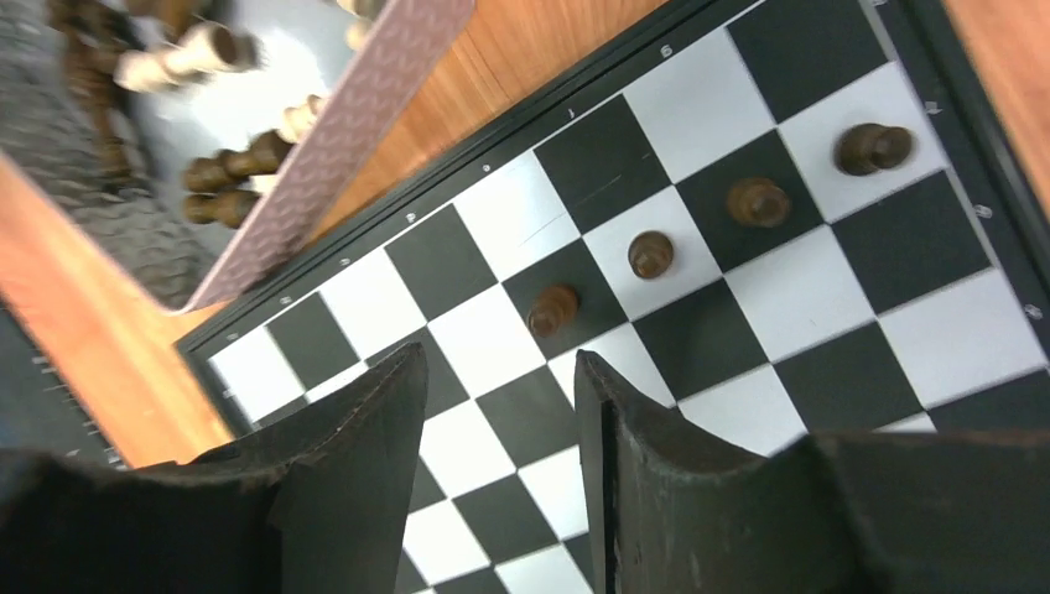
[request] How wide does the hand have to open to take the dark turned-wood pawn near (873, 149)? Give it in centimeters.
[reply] 1.3 centimeters
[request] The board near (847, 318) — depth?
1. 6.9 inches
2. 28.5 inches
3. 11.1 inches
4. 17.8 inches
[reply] 1.
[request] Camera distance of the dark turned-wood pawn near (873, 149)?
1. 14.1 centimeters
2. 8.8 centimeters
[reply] 1.
